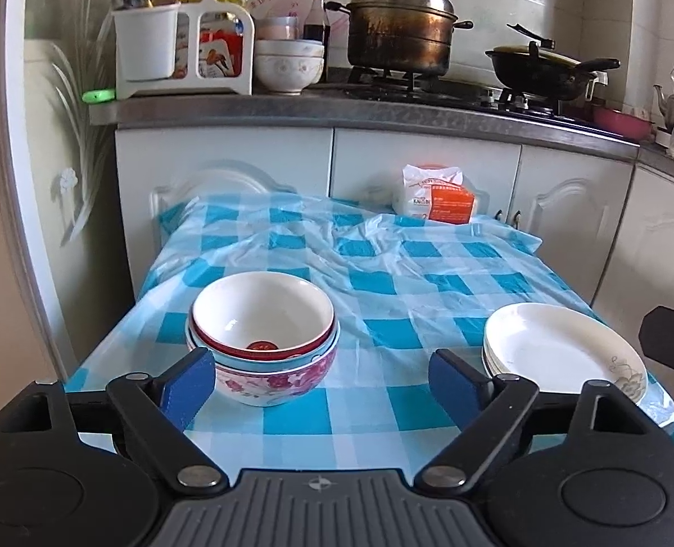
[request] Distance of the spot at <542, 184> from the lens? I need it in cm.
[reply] 83.2 cm
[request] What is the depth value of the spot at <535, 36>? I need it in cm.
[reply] 88.5 cm
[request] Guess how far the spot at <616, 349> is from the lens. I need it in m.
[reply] 0.367 m
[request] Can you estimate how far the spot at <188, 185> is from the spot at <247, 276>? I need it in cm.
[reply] 41.1 cm
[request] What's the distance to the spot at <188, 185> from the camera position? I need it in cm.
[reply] 70.0 cm
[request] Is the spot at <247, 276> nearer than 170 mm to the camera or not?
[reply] no
